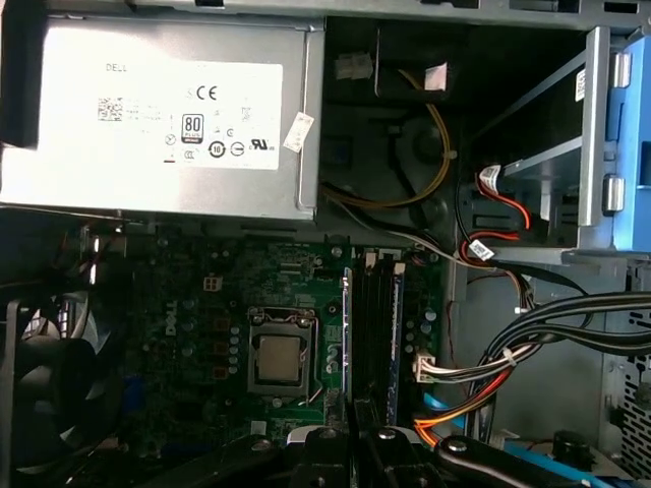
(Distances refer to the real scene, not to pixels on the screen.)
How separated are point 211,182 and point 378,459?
118 mm

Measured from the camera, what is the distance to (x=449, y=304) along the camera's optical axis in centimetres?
31.1

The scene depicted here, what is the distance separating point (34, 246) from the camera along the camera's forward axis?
20.3 cm

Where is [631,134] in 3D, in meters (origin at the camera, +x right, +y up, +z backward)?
(0.118, 0.044, -0.153)

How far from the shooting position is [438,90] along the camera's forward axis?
16.3 cm

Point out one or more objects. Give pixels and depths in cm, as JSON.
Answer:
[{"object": "motherboard", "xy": [204, 306], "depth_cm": 30.4}, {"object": "stick", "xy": [396, 341], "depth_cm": 28.6}]

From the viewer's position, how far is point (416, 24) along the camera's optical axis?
15.8 centimetres

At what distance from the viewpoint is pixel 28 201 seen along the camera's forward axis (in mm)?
162

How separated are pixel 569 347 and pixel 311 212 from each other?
278 millimetres

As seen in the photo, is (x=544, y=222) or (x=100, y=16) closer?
(x=100, y=16)

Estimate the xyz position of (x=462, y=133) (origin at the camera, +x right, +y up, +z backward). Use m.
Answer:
(0.105, 0.088, -0.304)

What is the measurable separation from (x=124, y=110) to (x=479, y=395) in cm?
24.9

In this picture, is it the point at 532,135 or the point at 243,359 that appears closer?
the point at 532,135

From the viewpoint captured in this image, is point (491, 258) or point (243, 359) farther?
point (243, 359)

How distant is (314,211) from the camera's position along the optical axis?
162 millimetres

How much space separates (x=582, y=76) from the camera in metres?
0.169

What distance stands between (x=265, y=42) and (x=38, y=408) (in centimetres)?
19.6

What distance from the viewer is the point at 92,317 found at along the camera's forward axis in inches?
9.13
